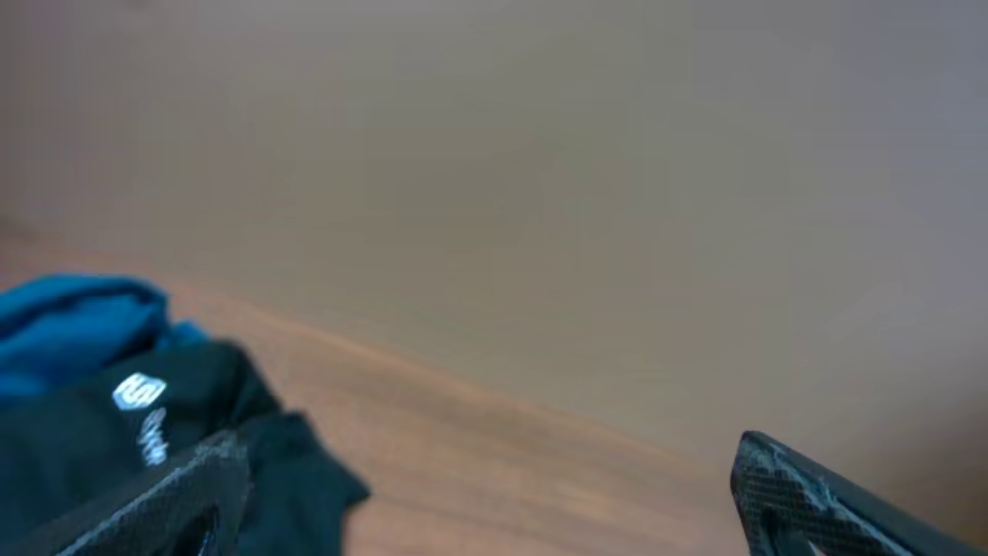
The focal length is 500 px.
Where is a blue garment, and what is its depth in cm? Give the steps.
Position in the image: (81, 322)
Edge pixels: (71, 276), (101, 368)
Size in the image = sqrt((101 - 71)^2 + (368 - 276)^2) = 97 px
Physical size ≈ 6.5 cm
Distance = focal length * physical size / size in the image = 500 * 6.5 / 97 = 33.5 cm
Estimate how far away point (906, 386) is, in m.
0.677
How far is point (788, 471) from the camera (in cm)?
7.8
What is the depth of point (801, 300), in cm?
62.3
